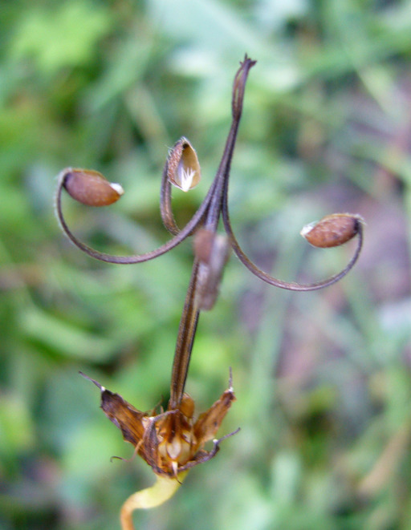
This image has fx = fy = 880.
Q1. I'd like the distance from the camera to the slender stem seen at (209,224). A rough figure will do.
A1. 6 cm

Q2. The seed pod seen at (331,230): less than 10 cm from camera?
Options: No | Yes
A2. Yes

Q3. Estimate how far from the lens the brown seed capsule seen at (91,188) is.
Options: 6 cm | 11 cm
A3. 6 cm

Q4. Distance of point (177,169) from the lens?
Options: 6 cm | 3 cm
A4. 6 cm

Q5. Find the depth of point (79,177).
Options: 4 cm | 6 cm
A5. 6 cm

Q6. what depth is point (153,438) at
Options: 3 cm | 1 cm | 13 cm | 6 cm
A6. 6 cm

